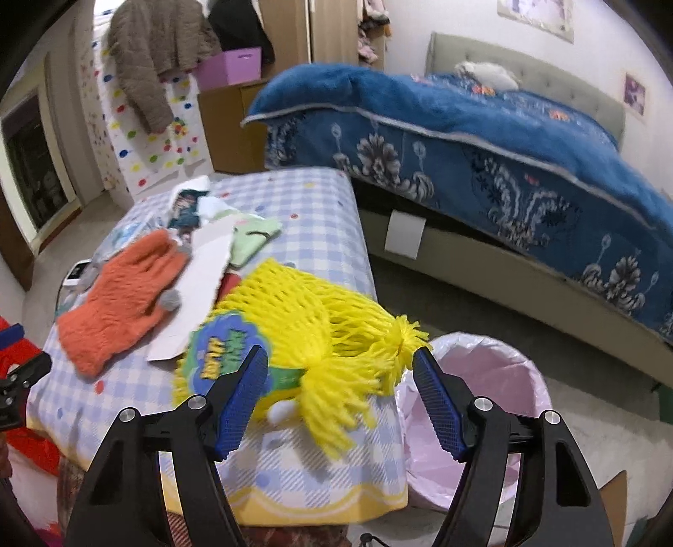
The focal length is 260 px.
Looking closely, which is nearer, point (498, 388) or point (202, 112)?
point (498, 388)

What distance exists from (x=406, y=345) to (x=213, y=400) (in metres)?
0.113

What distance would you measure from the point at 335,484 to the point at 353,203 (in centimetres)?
39.0

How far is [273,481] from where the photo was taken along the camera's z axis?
0.420 ft

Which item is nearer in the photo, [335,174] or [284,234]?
[284,234]

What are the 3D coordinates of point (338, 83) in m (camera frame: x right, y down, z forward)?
(-0.002, -0.388, 0.387)

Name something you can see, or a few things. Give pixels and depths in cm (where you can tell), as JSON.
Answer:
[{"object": "blue blanket", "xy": [484, 143], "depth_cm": 33.1}, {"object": "yellow foam fruit net", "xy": [303, 324]}, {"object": "pink liner", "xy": [506, 375], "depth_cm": 35.1}]

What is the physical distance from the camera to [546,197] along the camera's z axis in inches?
12.93

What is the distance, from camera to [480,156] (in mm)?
356

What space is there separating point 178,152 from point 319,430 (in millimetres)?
1725

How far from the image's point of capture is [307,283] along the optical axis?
20.0 cm

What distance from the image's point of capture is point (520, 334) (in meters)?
0.657

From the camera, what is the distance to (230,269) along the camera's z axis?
10.24 inches

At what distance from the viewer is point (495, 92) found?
114.8 cm

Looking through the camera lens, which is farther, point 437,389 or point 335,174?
point 335,174

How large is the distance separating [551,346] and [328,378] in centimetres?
85.4

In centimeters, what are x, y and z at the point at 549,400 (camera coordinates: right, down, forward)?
(32.2, 17.7, 27.4)

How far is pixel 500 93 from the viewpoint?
1137mm
